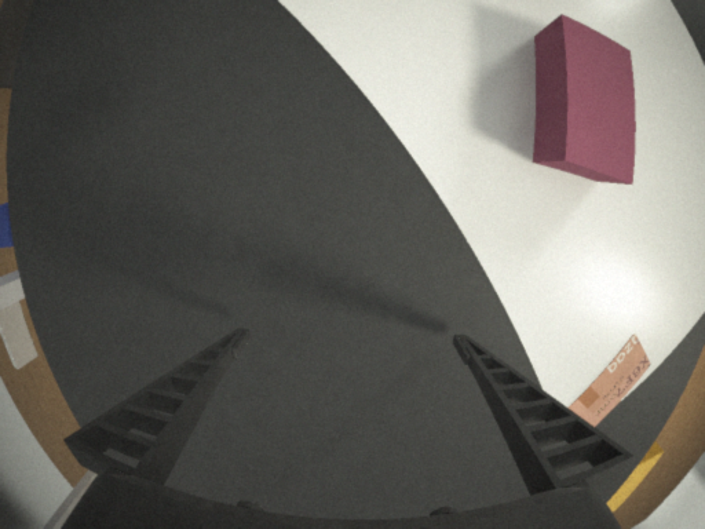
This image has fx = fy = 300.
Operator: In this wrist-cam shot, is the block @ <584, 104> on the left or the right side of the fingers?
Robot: right
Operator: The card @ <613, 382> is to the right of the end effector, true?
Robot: yes
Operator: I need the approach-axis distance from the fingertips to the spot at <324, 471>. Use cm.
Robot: 1.1cm
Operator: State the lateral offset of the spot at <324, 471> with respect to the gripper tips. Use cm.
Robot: left by 2.0cm
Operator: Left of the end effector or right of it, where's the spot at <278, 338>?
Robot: left
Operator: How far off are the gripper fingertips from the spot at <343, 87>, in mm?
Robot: 114mm
